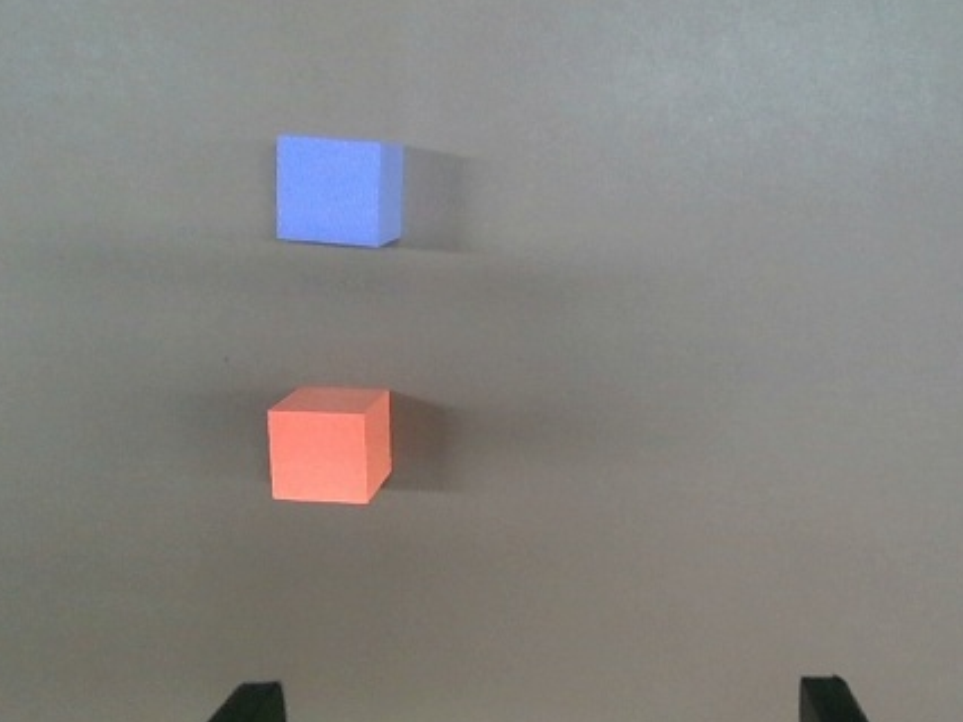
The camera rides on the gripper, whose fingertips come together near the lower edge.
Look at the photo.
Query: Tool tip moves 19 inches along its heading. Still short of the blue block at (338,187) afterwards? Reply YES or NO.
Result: NO.
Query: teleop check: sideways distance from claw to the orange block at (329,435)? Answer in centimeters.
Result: 15.5 left
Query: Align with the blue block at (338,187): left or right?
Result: left
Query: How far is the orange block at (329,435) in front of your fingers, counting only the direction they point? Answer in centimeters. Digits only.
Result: 37.8
